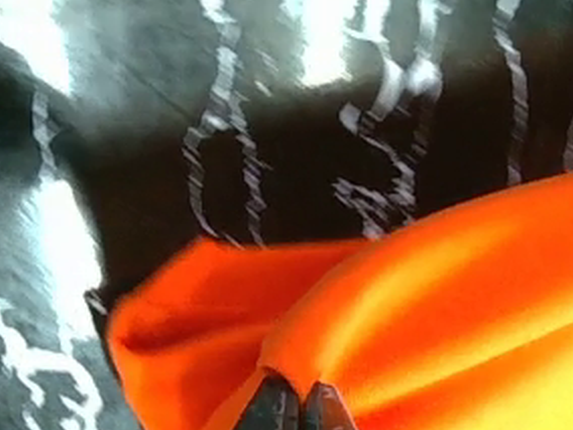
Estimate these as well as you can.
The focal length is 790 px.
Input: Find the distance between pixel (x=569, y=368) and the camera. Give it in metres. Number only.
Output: 0.229
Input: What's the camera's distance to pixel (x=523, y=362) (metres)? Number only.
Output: 0.211
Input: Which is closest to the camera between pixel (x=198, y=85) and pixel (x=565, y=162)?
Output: pixel (x=198, y=85)
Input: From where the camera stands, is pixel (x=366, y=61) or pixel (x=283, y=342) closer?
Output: pixel (x=283, y=342)
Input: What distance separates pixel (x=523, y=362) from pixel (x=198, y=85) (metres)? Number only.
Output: 0.113
